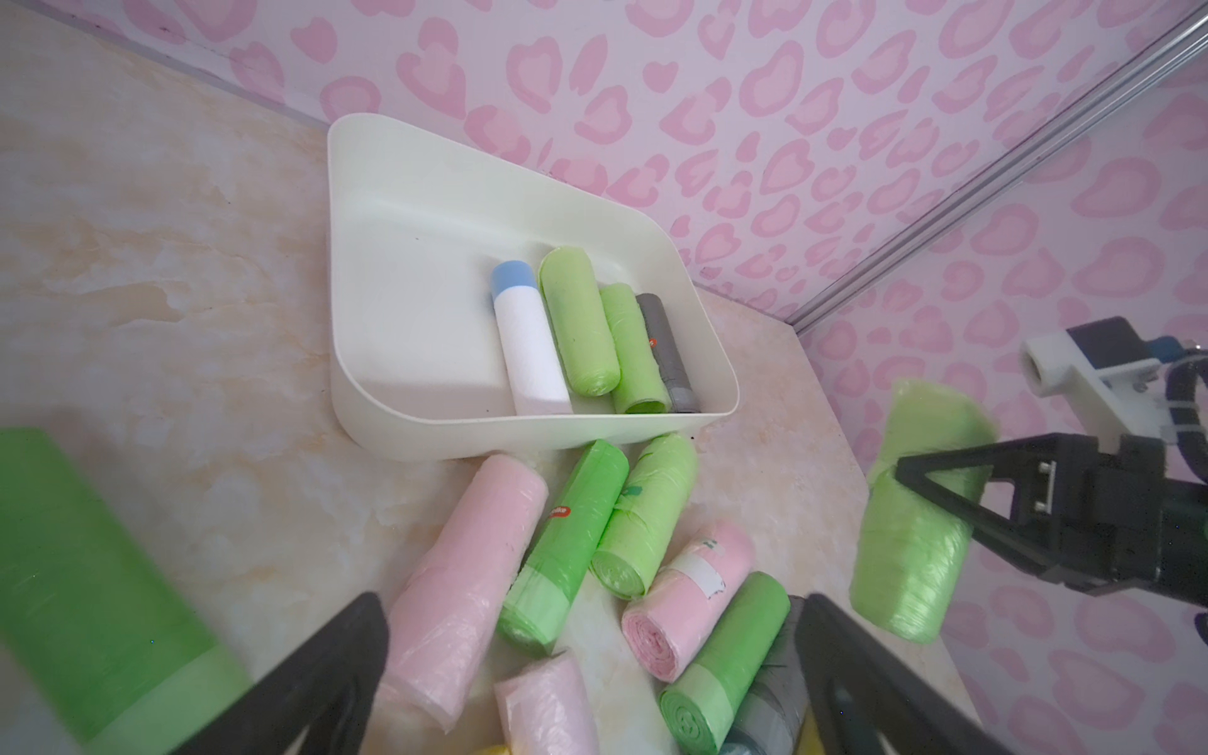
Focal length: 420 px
the pink roll seen at (450, 601)_width = 5.0 centimetres
the pink roll seen at (450, 601) z distance from camera = 22.4 centimetres
